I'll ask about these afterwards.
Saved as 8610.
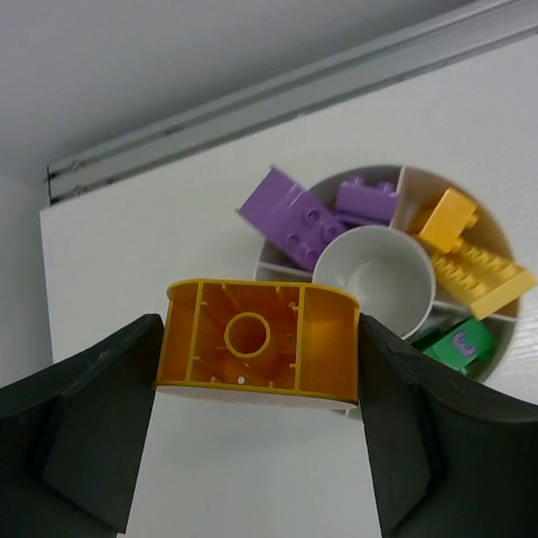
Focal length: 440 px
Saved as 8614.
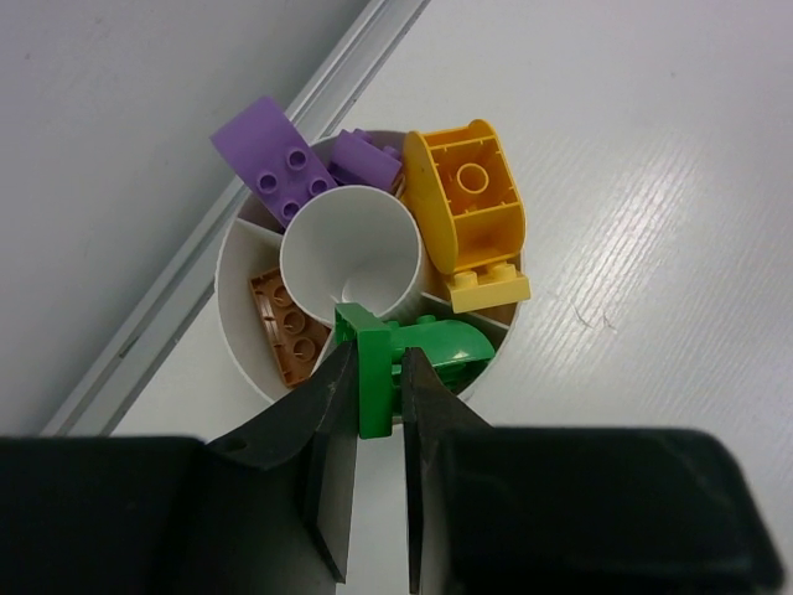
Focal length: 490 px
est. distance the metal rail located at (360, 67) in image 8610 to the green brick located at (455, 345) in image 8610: 10 inches
